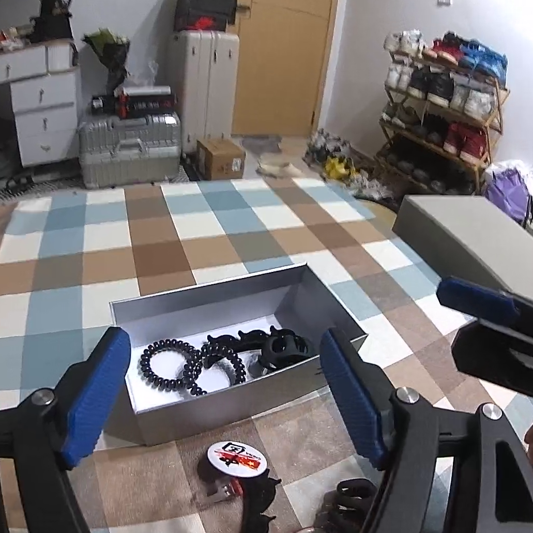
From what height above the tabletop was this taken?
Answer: 0.242 meters
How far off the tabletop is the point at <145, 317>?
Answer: 0.041 meters
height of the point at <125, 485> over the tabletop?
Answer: 0.000 meters
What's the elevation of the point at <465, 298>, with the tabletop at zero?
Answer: 0.147 meters
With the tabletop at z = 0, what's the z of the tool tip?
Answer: 0.136 meters
